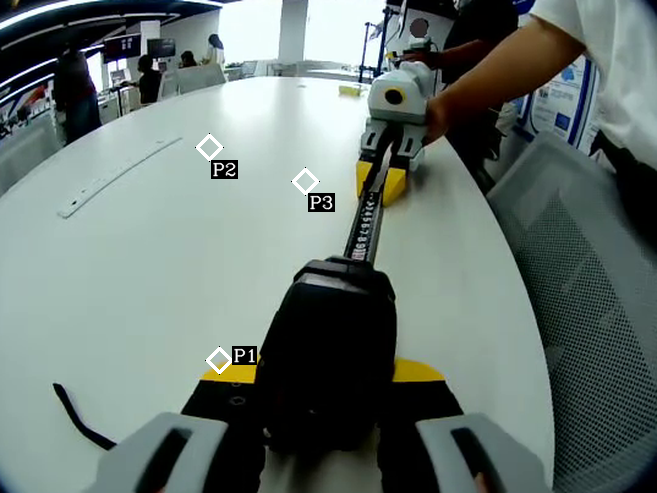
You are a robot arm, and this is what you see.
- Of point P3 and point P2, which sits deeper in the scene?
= point P2
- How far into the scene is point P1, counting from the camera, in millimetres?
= 141
